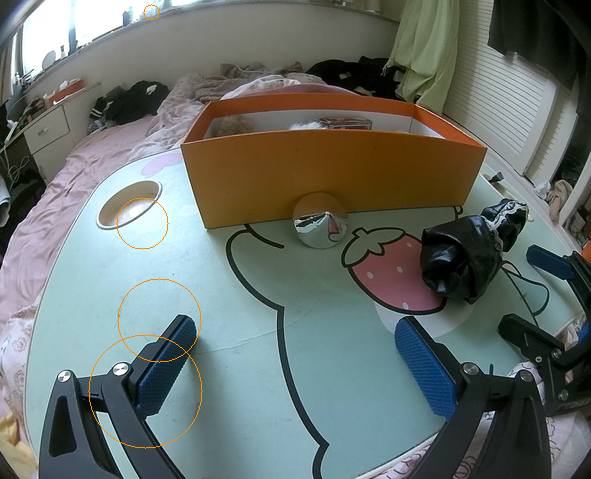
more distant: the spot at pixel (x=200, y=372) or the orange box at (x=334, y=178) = The orange box at (x=334, y=178)
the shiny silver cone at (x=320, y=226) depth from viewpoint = 5.7in
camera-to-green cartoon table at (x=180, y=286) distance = 5.2in
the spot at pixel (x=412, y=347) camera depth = 3.6in
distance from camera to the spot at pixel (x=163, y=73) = 31.1in
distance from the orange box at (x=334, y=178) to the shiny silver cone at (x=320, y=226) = 1.4in
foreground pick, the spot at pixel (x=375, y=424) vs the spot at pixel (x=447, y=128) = The spot at pixel (x=375, y=424)
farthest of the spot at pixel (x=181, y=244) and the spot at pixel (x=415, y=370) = The spot at pixel (x=181, y=244)
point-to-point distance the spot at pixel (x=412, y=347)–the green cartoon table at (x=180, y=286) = 5.3in
